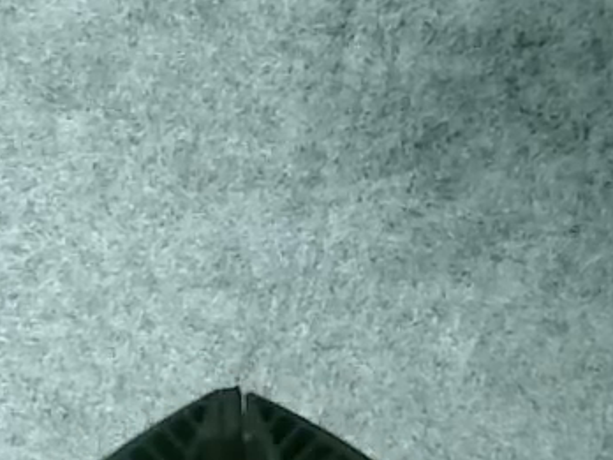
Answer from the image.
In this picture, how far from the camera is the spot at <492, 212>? 19.6 cm
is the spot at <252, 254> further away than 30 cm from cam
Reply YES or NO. NO
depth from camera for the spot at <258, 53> 19.1 cm
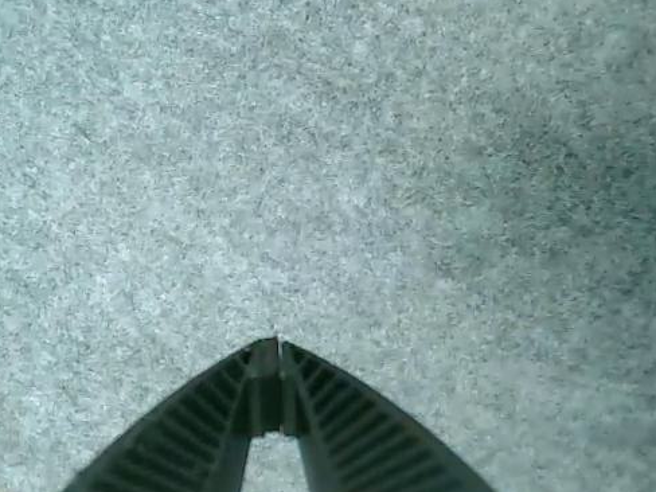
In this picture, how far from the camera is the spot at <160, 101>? 24.1 cm
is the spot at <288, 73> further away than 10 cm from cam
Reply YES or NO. YES
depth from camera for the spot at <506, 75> 22.9 cm
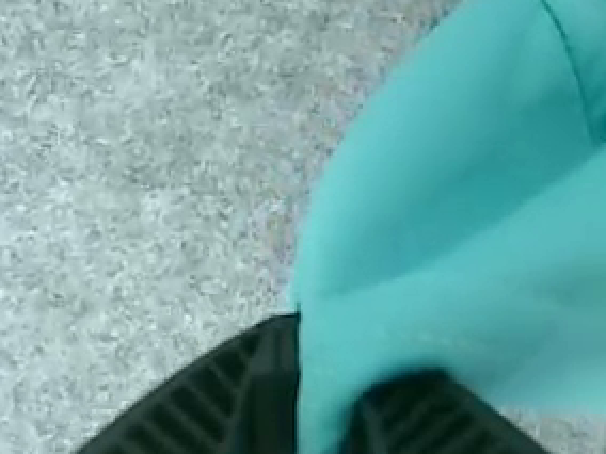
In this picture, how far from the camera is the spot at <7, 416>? 24.4 cm
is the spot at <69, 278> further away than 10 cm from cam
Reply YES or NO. YES
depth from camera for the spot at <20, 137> 22.7 cm
